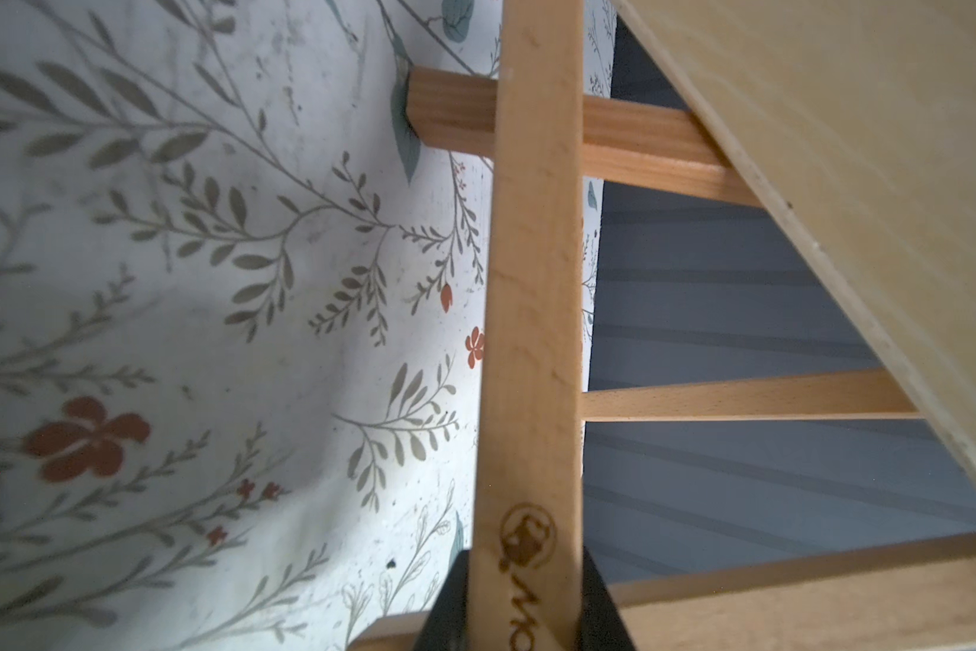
side shift to align with the wooden strip at x=938, y=604: right: 10 cm
